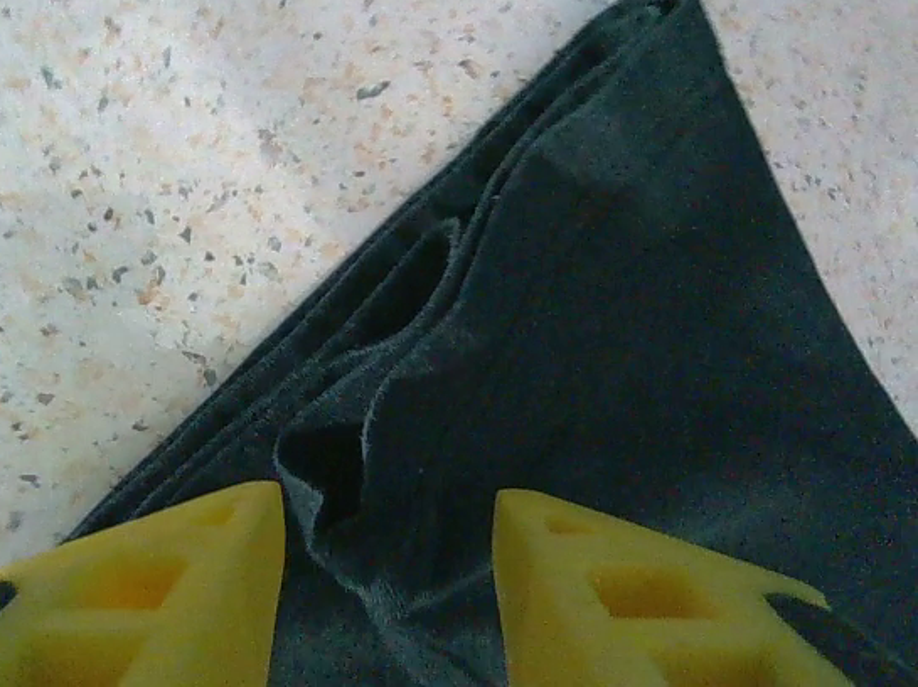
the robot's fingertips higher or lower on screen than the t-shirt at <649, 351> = lower
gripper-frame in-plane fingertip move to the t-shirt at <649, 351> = 6.8cm to the right / 2.1cm down
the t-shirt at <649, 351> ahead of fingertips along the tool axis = 7.8cm
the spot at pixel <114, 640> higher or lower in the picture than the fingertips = lower
